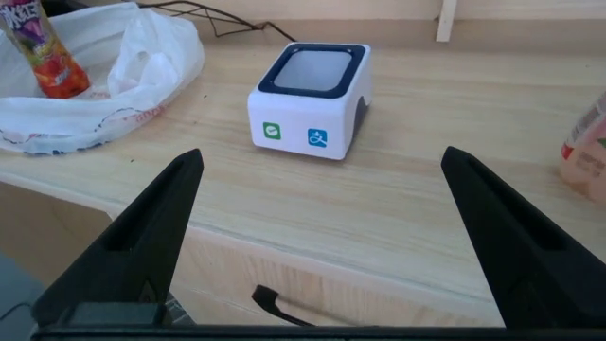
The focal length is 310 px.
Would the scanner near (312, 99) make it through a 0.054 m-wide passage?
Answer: no
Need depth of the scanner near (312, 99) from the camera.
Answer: 270 mm
